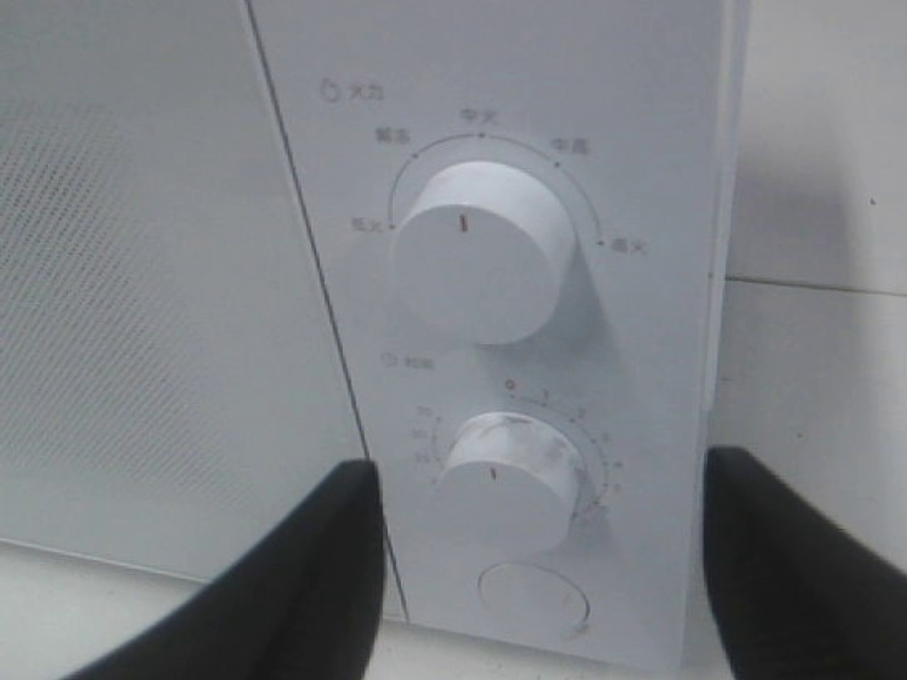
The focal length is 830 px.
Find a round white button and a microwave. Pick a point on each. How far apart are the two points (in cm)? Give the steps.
Round white button: at (486, 241), depth ~ 16.3 cm
Microwave: at (375, 192), depth ~ 18.2 cm
Offset across the image ~ 2.8 cm
Depth offset = 18.2 - 16.3 = 1.9 cm
Total distance = sqrt(offset across the image**2 + depth offset**2) = sqrt(2.8**2 + 1.9**2) = 3.4 cm
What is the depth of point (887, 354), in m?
0.422
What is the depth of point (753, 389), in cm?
40.5
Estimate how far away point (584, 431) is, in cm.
21.1
